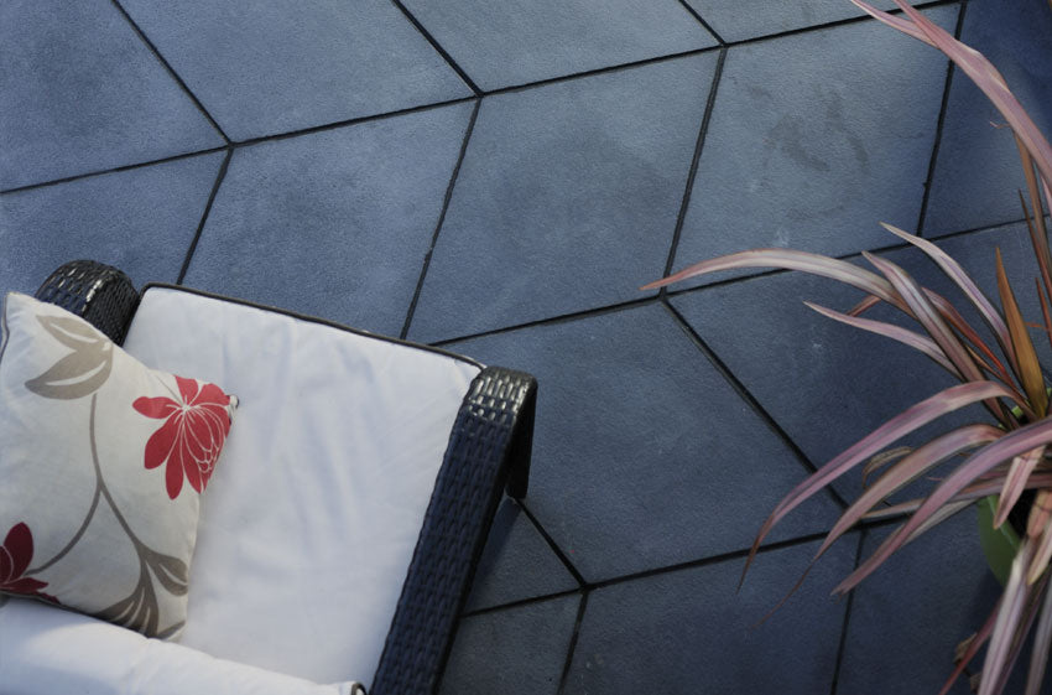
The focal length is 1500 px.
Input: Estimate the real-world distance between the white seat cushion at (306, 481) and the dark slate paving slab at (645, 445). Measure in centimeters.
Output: 72.7 centimeters
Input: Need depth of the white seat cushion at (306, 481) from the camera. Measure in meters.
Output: 2.301 meters
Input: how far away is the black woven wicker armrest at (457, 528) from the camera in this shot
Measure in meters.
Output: 2.176 meters
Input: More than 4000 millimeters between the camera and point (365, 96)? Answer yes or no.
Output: no
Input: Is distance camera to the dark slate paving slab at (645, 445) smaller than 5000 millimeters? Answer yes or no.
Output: yes
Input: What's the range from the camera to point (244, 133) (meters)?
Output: 3.097 meters
